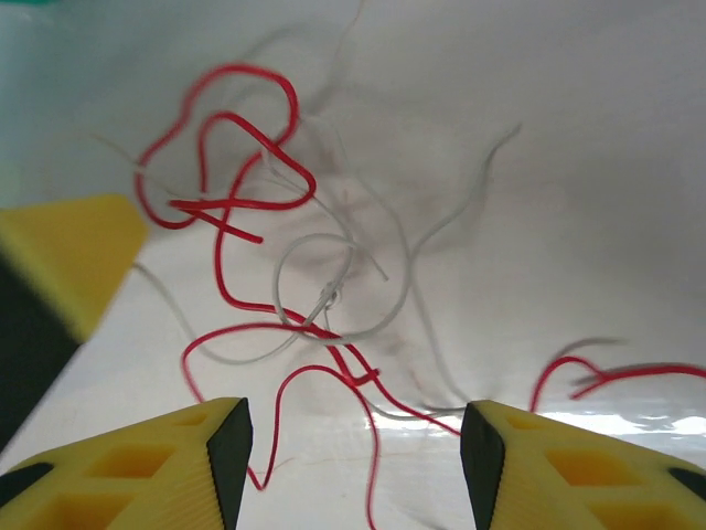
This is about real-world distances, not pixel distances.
[INFO] est. distance the spot at pixel [400, 268] to the spot at pixel [553, 346]: 5.5 centimeters
[INFO] further back: the spot at pixel [86, 110] or the spot at pixel [688, 441]: the spot at pixel [86, 110]
[INFO] the spot at pixel [309, 279] z-depth: 17.8 centimeters
[INFO] deeper object, the spot at pixel [699, 148] vs the spot at pixel [400, 268]: the spot at pixel [400, 268]
[INFO] measured depth of the spot at pixel [147, 297]: 23.4 centimeters
[INFO] the spot at pixel [553, 346] distance from viewpoint: 13.4 centimeters
[INFO] real distance the spot at pixel [309, 279] to the spot at pixel [147, 297]: 11.0 centimeters
[INFO] Distance (the spot at pixel [86, 110], the spot at pixel [688, 441]): 30.1 centimeters
